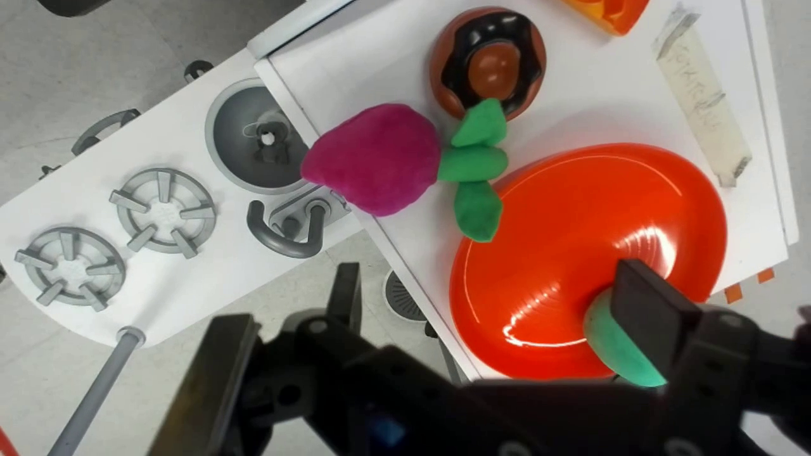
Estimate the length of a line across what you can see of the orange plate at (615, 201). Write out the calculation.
Physical size ~ 18.1 cm
Opposite edges: (470, 349), (698, 169)
Apparent size = sqrt((698 - 470)**2 + (349 - 169)**2) = 290 px
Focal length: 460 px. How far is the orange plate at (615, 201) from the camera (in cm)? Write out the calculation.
Depth = focal length * physical size / apparent size = 460 * 18.1 / 290 = 28.7 cm
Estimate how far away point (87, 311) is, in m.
0.724
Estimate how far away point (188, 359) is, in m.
1.339
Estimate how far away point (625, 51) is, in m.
0.259
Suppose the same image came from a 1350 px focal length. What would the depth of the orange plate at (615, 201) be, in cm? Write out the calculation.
Depth = focal length * physical size / apparent size = 1350 * 18.1 / 290 = 84.3 cm
